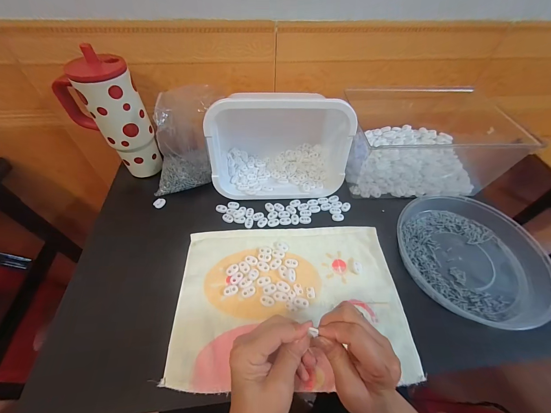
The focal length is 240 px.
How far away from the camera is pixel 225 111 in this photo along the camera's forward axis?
19.61 inches

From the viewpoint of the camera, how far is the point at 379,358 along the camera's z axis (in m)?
0.227

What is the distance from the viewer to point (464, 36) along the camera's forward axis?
47.7cm

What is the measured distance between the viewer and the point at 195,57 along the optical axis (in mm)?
463

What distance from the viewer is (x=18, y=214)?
23.48 inches

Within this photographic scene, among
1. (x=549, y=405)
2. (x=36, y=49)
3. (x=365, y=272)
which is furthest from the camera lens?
(x=549, y=405)

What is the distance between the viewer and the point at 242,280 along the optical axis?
14.95 inches

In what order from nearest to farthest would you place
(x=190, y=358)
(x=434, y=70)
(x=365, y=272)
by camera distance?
(x=190, y=358) → (x=365, y=272) → (x=434, y=70)

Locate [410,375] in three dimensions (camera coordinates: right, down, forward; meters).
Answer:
(0.176, 0.221, 0.316)

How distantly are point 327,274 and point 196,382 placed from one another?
233mm

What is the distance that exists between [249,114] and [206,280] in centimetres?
34.8

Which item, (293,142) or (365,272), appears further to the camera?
(293,142)

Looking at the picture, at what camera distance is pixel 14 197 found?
0.582 m

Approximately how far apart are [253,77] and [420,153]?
39.4cm

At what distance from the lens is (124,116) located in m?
0.415

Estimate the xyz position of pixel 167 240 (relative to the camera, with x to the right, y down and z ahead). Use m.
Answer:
(-0.296, 0.092, 0.660)

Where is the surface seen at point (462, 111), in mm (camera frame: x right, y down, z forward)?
(445, -226, 573)

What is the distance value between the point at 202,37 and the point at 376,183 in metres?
0.439

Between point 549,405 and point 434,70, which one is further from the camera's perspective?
point 549,405

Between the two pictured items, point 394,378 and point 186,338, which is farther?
point 186,338

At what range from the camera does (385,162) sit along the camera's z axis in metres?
0.527

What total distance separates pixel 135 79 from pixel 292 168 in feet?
1.161

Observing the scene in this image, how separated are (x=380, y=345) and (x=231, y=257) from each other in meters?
0.250
